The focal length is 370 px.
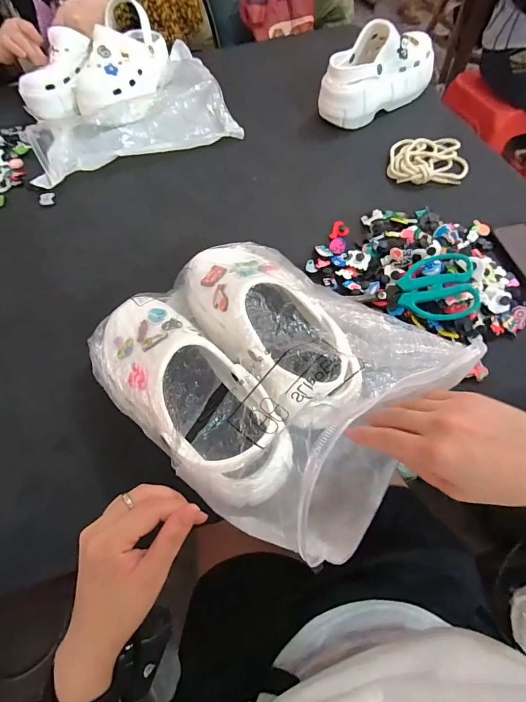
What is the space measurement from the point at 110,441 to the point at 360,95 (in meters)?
0.681

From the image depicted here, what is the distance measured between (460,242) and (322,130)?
14.33 inches

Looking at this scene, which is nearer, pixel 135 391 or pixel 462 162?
pixel 135 391

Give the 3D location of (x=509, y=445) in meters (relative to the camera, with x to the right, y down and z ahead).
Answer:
(0.165, 0.064, 0.244)

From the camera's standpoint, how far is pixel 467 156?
615 millimetres

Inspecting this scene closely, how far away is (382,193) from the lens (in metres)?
0.591

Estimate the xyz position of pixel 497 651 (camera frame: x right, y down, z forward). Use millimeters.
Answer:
(179, 230, 276)

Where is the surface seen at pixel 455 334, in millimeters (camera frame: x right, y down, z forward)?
(229, -19, 437)

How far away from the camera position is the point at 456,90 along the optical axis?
131.2 centimetres

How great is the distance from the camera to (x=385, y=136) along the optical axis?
67.9 cm

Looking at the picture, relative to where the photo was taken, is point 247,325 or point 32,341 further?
point 32,341

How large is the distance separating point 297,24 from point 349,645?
5.245ft

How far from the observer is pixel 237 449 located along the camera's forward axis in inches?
11.22

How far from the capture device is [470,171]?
23.38 inches

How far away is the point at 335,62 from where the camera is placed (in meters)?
0.628

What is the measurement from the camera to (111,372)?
37.2 centimetres

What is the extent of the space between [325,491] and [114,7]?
0.943 metres

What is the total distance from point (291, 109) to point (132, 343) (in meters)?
0.590

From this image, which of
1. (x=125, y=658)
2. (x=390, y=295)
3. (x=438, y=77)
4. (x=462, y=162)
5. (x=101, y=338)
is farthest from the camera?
(x=438, y=77)

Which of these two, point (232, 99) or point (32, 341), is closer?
point (32, 341)

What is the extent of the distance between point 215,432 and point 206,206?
43.3 centimetres

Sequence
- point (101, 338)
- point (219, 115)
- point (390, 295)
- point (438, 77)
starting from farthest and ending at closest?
point (438, 77) → point (219, 115) → point (390, 295) → point (101, 338)

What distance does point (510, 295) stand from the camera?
449mm
